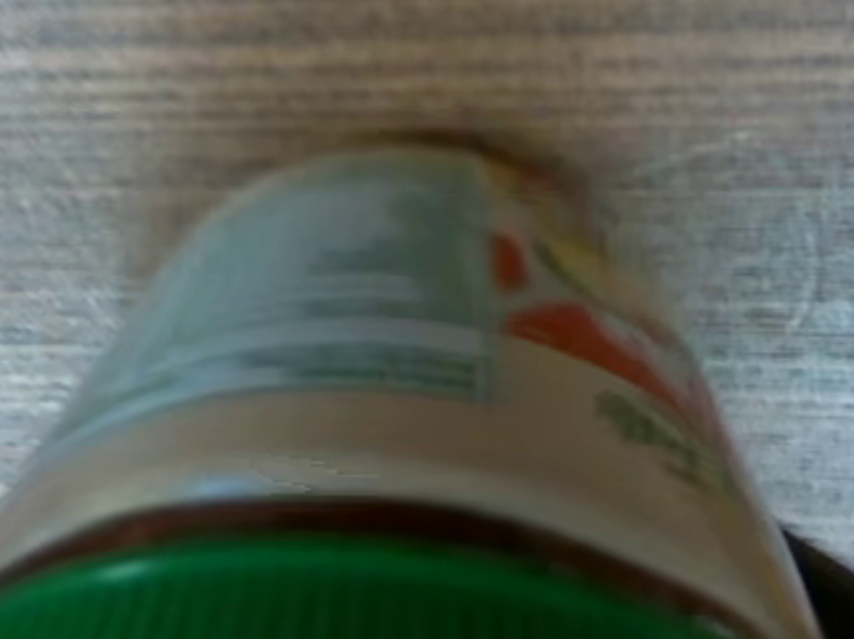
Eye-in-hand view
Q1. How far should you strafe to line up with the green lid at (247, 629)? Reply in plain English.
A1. 6 mm to the left, approximately.

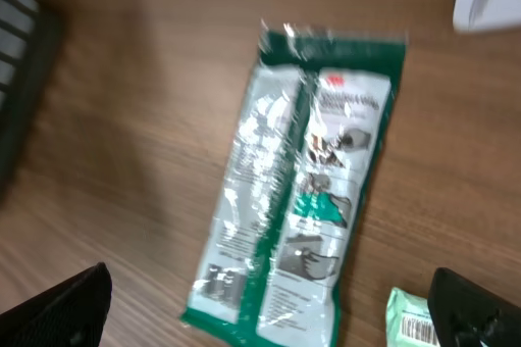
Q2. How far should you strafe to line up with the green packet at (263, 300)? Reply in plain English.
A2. 6 mm to the left, approximately.

